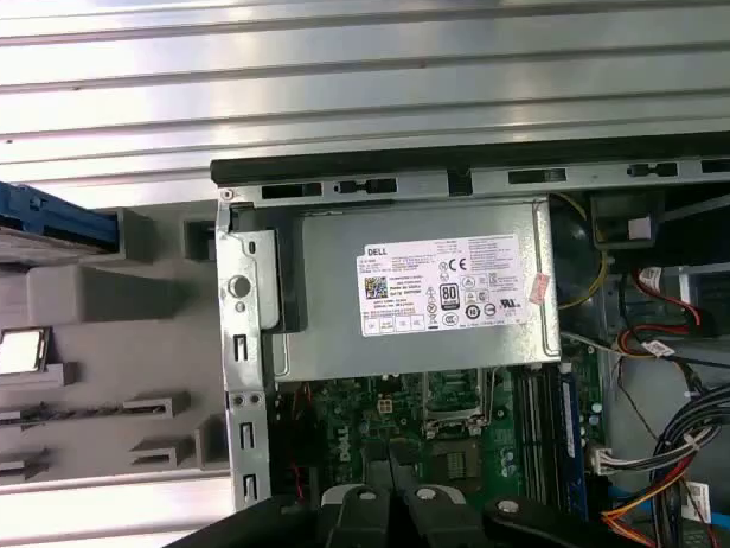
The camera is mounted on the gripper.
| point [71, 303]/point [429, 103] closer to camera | point [71, 303] |
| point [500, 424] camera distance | 35.8 centimetres |
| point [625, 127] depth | 39.3 centimetres |
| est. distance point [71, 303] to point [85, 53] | 26.4 centimetres |
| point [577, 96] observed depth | 39.4 centimetres |
